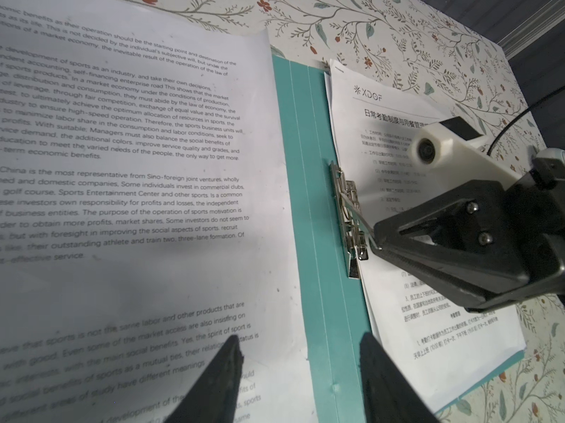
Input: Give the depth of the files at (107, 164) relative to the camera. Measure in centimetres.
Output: 15.1 centimetres.
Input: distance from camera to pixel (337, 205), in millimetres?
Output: 206 millimetres.
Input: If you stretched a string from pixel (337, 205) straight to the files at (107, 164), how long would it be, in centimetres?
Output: 16.4 centimetres.
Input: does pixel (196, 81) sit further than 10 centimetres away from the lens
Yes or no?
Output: Yes.
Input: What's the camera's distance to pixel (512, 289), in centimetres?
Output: 12.6 centimetres.
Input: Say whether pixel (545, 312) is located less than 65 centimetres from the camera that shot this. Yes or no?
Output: Yes.
